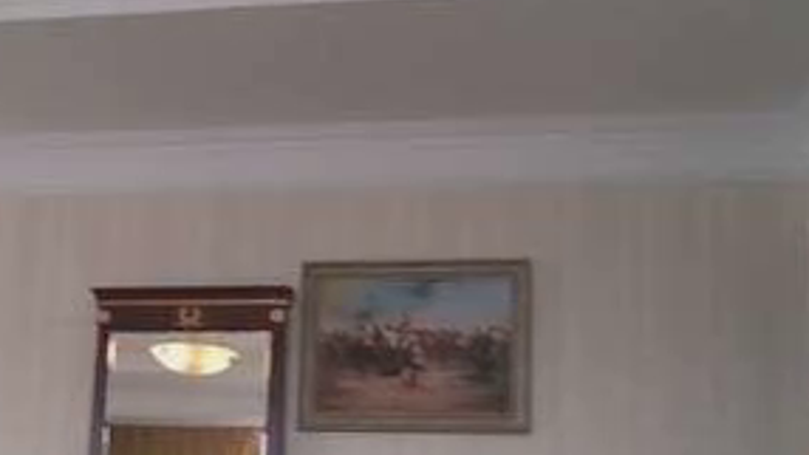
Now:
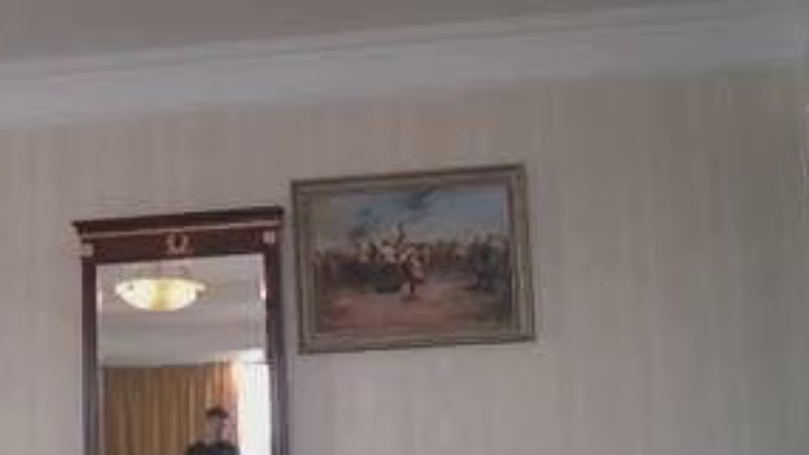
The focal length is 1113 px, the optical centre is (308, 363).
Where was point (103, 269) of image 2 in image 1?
[117, 336]
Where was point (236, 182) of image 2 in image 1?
[251, 259]
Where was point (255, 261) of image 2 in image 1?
[263, 337]
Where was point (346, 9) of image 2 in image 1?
[364, 102]
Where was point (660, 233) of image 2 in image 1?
[661, 335]
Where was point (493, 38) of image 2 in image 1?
[509, 135]
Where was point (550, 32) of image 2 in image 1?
[564, 133]
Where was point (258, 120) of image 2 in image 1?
[277, 201]
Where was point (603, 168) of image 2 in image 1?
[609, 268]
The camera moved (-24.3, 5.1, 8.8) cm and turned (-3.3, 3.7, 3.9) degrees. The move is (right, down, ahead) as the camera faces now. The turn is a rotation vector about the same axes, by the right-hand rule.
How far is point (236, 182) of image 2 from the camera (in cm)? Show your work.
Match in image 1: (251, 259)
Lens distortion: small
Corrected for the turn = (251, 259) rotated by (3.3, -3.7, -3.9) degrees = (169, 200)
Disparity in x = 169 - 236 = -67 px
Pixels from centre = 169 - 308 = -139 px
Depth = (focal length * move right - pixels from centre * move ahead) / disparity = (1113 * (-24.3) - (-139) * 8.8) / (-67) = (-27045.9 - (-1223.2)) / (-67) = -25822.7 / (-67) = 385.4 cm
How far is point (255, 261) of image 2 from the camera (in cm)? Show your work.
Match in image 1: (263, 337)
Lens distortion: small
Corrected for the turn = (263, 337) rotated by (3.3, -3.7, -3.9) degrees = (187, 278)
Disparity in x = 187 - 255 = -68 px
Pixels from centre = 187 - 308 = -121 px
Depth = (focal length * move right - pixels from centre * move ahead) / disparity = (1113 * (-24.3) - (-121) * 8.8) / (-68) = (-27045.9 - (-1064.8)) / (-68) = -25981.1 / (-68) = 382.1 cm
